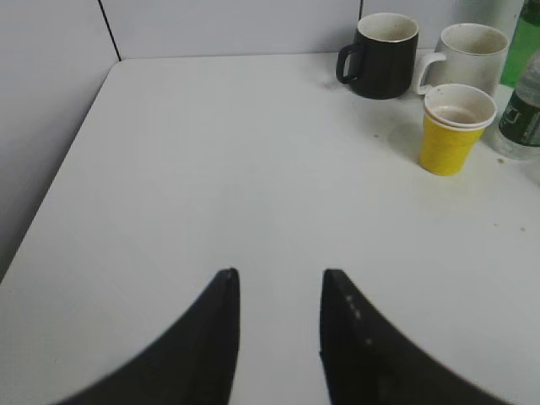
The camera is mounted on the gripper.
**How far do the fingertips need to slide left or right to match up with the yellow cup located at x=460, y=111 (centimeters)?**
20.5 cm right.

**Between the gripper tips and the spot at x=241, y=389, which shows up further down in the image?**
The spot at x=241, y=389.

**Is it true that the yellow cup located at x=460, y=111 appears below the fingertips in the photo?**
No.

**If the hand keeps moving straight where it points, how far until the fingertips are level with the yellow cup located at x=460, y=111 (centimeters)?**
~36.5 cm.

